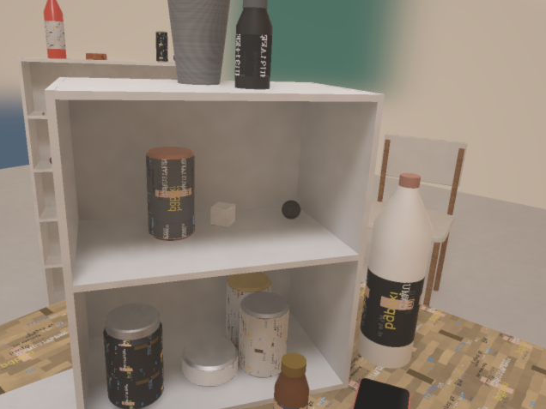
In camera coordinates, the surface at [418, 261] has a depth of 70 cm.
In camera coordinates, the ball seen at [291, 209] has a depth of 73 cm.
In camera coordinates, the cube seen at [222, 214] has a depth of 69 cm.
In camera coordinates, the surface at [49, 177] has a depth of 218 cm.
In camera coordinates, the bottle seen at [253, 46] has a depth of 54 cm.
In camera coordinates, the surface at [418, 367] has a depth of 76 cm.
